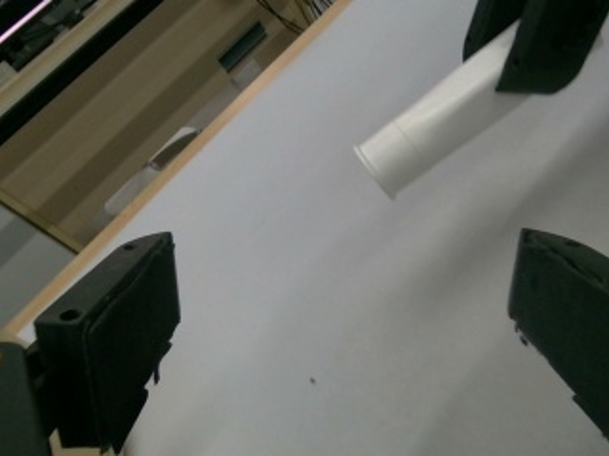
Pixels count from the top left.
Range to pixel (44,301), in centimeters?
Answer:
44.5
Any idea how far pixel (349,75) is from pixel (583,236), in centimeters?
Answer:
25.1
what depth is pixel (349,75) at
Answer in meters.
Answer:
0.363
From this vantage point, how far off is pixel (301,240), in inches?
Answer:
10.1
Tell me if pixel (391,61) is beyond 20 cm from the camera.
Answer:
Yep.
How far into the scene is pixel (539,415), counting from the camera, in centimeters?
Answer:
13.7
